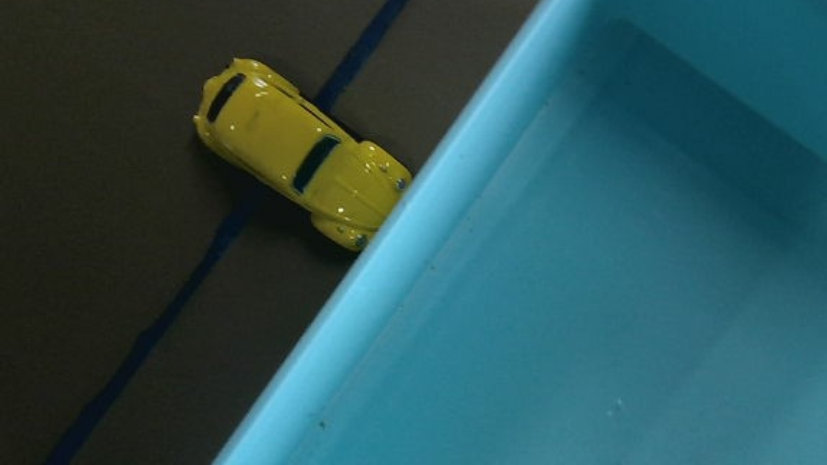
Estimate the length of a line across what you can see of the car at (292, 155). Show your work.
True size ~ 4.1 cm
Endpoints: (270, 186), (322, 114)
Size in pixels = sqrt((322 - 270)**2 + (186 - 114)**2) = 89 px
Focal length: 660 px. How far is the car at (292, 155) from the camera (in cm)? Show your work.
Depth = focal length * true size / size in pixels = 660 * 4.1 / 89 = 30.4 cm
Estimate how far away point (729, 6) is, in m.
0.263
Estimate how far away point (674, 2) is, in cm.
28.2
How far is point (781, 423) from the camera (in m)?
0.312
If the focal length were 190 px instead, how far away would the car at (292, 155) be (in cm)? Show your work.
Depth = focal length * true size / size in pixels = 190 * 4.1 / 89 = 8.8 cm
